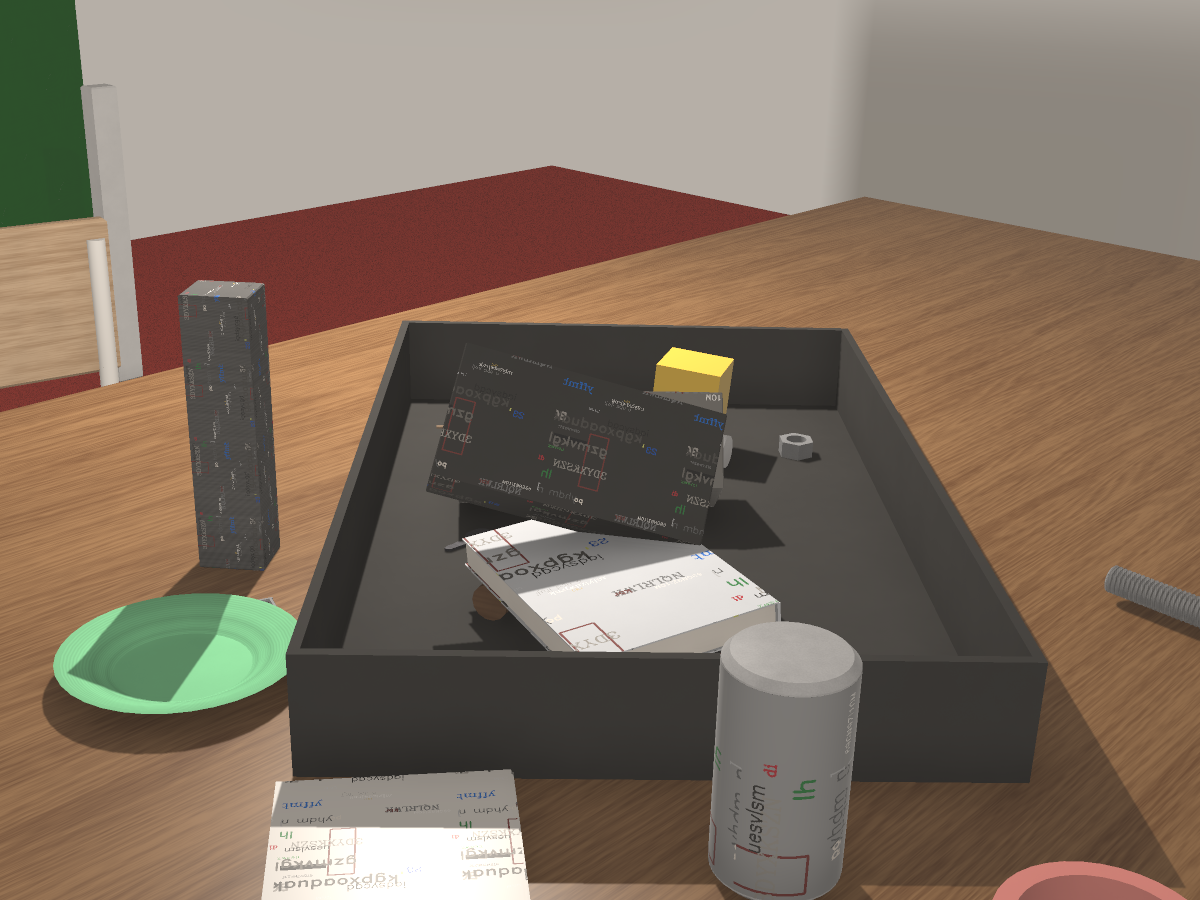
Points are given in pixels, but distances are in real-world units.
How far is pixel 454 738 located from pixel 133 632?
25.3 cm

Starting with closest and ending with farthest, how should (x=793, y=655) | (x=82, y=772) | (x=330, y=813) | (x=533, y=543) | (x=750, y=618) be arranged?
(x=793, y=655)
(x=330, y=813)
(x=82, y=772)
(x=750, y=618)
(x=533, y=543)

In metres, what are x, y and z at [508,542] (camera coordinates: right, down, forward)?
(-0.059, 0.060, 0.966)

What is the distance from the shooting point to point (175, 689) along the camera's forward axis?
2.869 feet

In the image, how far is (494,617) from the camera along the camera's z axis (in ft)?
3.15

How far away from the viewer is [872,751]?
2.638ft

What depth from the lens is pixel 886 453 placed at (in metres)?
1.15

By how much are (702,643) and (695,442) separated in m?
0.16

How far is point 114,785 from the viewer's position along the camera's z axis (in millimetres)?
791

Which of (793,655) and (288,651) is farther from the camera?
(288,651)

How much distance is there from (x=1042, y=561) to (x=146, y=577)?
2.070ft

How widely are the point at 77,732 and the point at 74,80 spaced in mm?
5138

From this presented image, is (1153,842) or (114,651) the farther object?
(114,651)

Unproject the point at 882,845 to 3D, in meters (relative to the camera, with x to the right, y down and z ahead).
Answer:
(0.144, 0.201, 0.759)

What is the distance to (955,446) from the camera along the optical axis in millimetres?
1284

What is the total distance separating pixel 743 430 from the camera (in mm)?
1299

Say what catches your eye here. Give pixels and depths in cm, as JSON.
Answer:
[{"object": "plate", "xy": [176, 653], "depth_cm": 91.3}, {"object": "book", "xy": [616, 590], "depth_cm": 89.7}]

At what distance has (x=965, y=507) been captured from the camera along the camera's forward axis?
1162 mm
